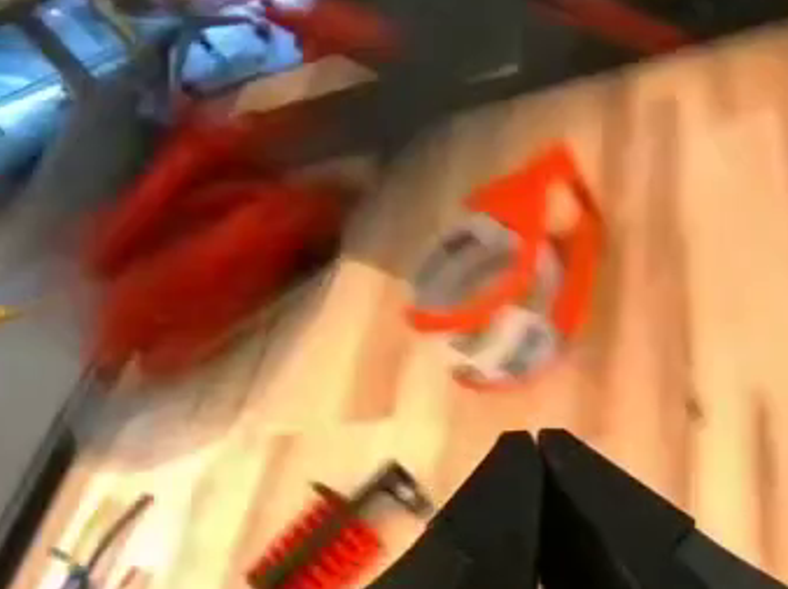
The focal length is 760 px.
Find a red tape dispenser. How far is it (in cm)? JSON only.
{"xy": [528, 313], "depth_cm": 37.8}
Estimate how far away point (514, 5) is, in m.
0.543
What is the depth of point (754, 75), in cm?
47.6
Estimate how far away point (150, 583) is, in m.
0.439
